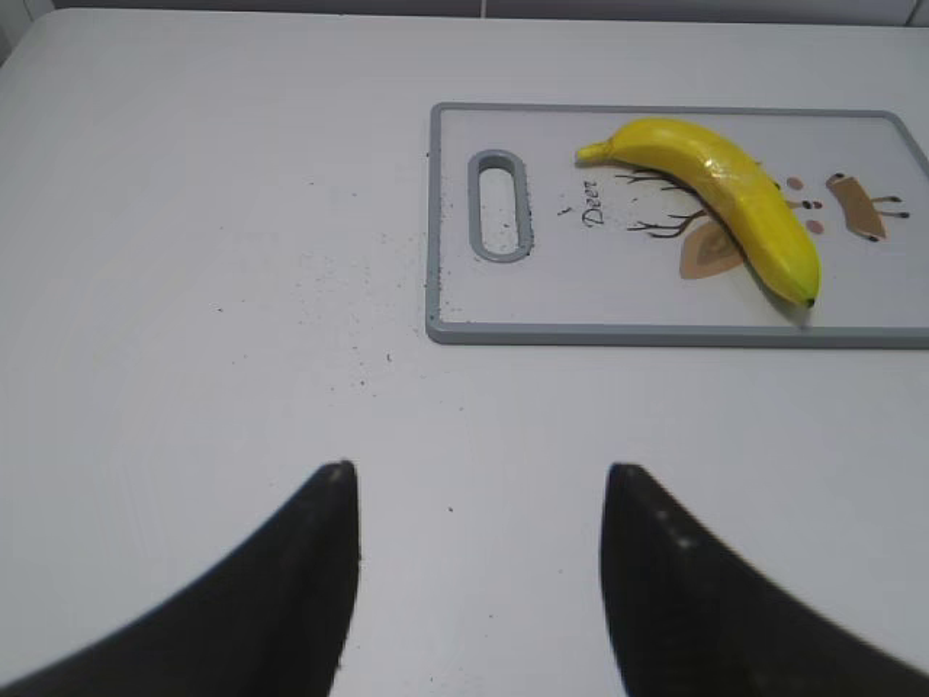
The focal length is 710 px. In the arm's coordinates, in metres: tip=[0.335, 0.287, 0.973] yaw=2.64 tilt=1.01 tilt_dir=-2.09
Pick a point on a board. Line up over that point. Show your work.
Board: pixel (639, 331)
Where the gripper would land: below the image
Error right in the image ≈ 0.101 m
Error up in the image ≈ 0.201 m
Image right, in the arm's axes = (cos(yaw), sin(yaw)) = (cos(2.64), sin(2.64)) = (-0.877, 0.481)
Image up, in the arm's axes = (-sin(yaw), cos(yaw)) = (-0.481, -0.877)
Move = error right × image right + error up × image up = 0.101 × (-0.877, 0.481) + 0.201 × (-0.481, -0.877) = (-0.185, -0.128) m
New position = tip + move = (0.335, 0.287) + (-0.185, -0.128) = (0.150, 0.159) m
Distance to move = √((-0.185)² + (-0.128)²) = 0.225 m
Lined up before moving (within 0.02 m)? 0.225 ≥ 0.02, so no
